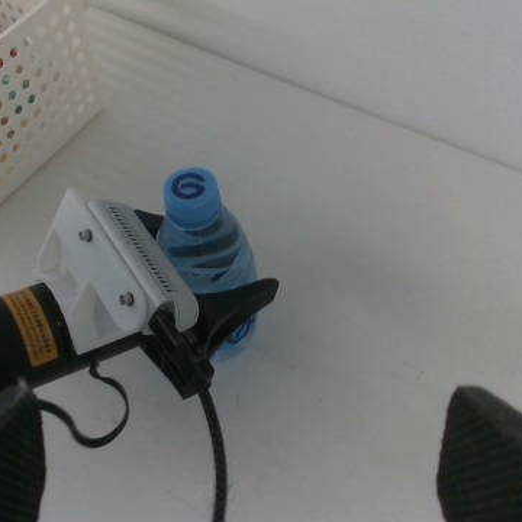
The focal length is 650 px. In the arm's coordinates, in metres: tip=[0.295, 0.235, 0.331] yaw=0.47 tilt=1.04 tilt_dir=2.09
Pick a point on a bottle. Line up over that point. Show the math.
Bottle: pixel (200, 234)
Going straight down, the gripper lands: below the image
Offset right in the image ≈ -0.022 m
Offset up in the image ≈ 0.196 m
Image right, in the arm's axes = (cos(yaw), sin(yaw)) = (cos(0.47), sin(0.47)) = (0.892, 0.453)
Image up, in the arm's axes = (-sin(yaw), cos(yaw)) = (-0.453, 0.892)
Move = offset right · image right + offset up · image up = -0.022 · (0.892, 0.453) + 0.196 · (-0.453, 0.892) = (-0.108, 0.165) m
Target = tip + move = (0.295, 0.235) + (-0.108, 0.165) = (0.187, 0.400) m
Length of the move = √((-0.108)² + 0.165²) = 0.197 m
Lined up before the move (within 0.02 m)? 0.197 ≥ 0.02, so no
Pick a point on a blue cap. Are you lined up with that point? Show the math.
Blue cap: pixel (192, 186)
Going straight down, the gripper lands: below the image
Offset right in the image ≈ -0.025 m
Offset up in the image ≈ 0.208 m
Image right, in the arm's axes = (cos(yaw), sin(yaw)) = (cos(0.47), sin(0.47)) = (0.892, 0.453)
Image up, in the arm's axes = (-sin(yaw), cos(yaw)) = (-0.453, 0.892)
Move = offset right · image right + offset up · image up = -0.025 · (0.892, 0.453) + 0.208 · (-0.453, 0.892) = (-0.117, 0.174) m
Target = tip + move = (0.295, 0.235) + (-0.117, 0.174) = (0.178, 0.409) m
Length of the move = √((-0.117)² + 0.174²) = 0.210 m
Lined up (within 0.02 m)? 0.210 ≥ 0.02, so no
